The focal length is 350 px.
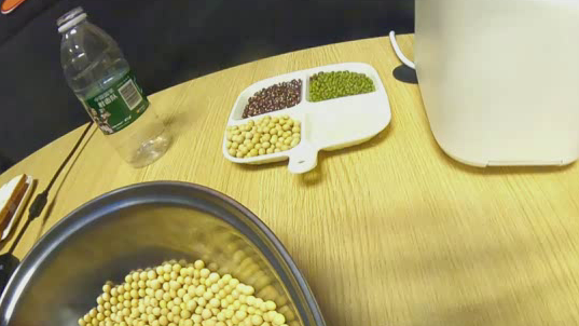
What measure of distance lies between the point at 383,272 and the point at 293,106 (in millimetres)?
196

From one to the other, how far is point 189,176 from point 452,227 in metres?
0.230

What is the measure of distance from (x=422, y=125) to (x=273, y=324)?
213 millimetres

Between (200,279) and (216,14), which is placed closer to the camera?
(200,279)

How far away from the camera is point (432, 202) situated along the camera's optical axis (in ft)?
0.692

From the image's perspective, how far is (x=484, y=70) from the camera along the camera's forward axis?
16.6 centimetres

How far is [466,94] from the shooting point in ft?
0.605

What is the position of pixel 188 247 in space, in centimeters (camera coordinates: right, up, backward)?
(-6.3, -5.4, -19.8)

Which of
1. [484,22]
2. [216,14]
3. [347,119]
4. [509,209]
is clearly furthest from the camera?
[216,14]

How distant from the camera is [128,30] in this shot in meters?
0.463

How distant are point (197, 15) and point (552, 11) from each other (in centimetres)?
46.0

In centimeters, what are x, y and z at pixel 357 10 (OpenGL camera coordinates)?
(8.3, 26.6, -47.1)

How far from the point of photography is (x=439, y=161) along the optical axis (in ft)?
0.784

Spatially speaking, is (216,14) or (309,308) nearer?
(309,308)

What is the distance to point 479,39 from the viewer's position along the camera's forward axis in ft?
0.507

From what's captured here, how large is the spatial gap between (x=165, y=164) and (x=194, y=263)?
6.59 inches

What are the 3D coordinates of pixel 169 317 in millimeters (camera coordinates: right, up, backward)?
(-81, -101, -187)

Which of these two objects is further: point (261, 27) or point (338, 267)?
point (261, 27)

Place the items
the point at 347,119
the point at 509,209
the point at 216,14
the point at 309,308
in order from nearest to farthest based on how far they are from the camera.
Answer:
the point at 309,308, the point at 509,209, the point at 347,119, the point at 216,14

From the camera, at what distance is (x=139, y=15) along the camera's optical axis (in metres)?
0.449

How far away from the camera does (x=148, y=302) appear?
20.0 centimetres

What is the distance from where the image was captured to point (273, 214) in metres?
0.242

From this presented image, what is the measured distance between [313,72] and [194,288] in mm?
278
